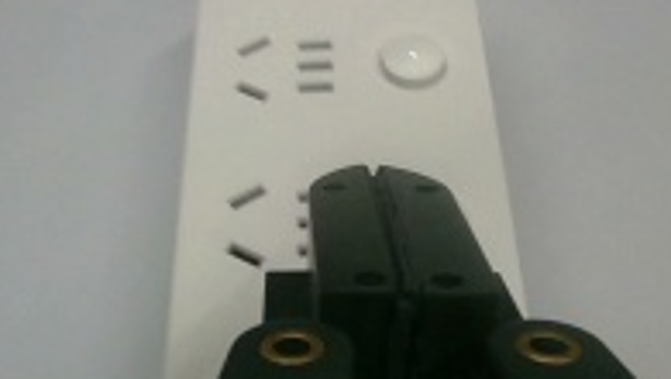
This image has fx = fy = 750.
Of the surface at [301, 205] and the strip located at [349, 43], nearest the camera position is the surface at [301, 205].
In this photo, of the surface at [125, 25] and the surface at [480, 260], the more distant one is the surface at [125, 25].
In this photo, of the surface at [627, 125] and the surface at [104, 329], the more distant one is the surface at [627, 125].
Of the two, the surface at [18, 18] and the surface at [445, 136], the farther is the surface at [18, 18].
The straight-line distance between the surface at [125, 25] and the surface at [627, 125] is 15.1 cm.
